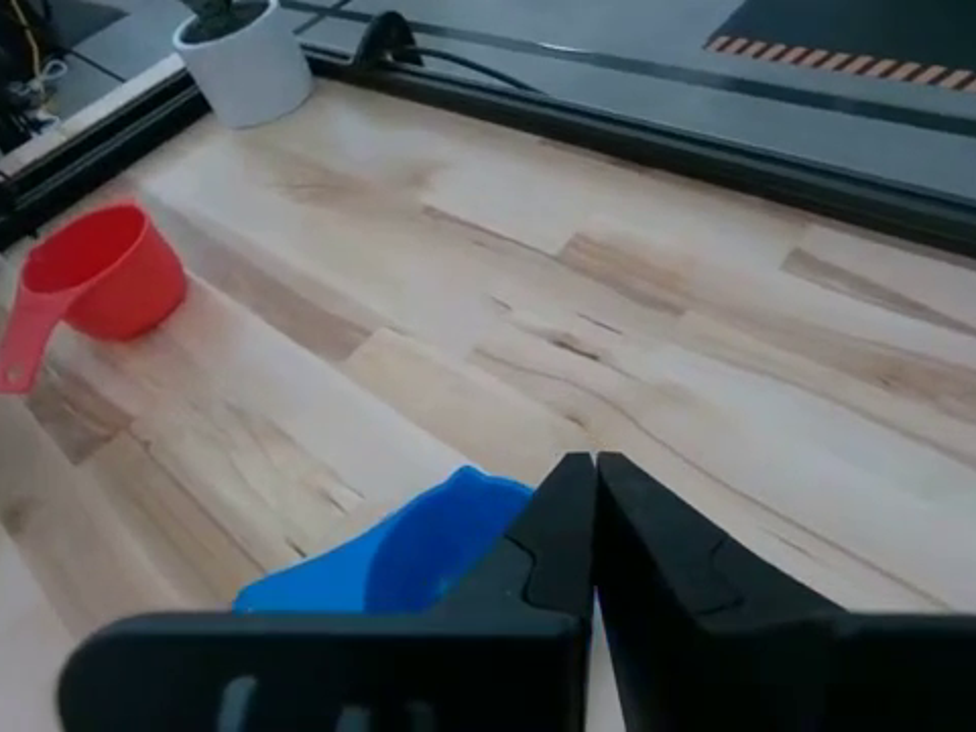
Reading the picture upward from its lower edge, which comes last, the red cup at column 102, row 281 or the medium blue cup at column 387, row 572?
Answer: the red cup
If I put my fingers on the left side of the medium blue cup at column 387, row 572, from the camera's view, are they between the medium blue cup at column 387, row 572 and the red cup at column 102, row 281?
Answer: yes
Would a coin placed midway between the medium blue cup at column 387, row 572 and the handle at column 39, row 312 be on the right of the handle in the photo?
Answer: yes
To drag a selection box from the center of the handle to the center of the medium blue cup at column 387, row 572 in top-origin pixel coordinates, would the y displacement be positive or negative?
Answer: positive
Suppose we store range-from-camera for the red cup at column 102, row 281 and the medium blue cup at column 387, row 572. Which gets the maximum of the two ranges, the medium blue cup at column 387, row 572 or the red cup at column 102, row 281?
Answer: the red cup
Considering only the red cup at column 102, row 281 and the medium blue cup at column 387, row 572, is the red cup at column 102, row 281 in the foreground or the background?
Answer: the background
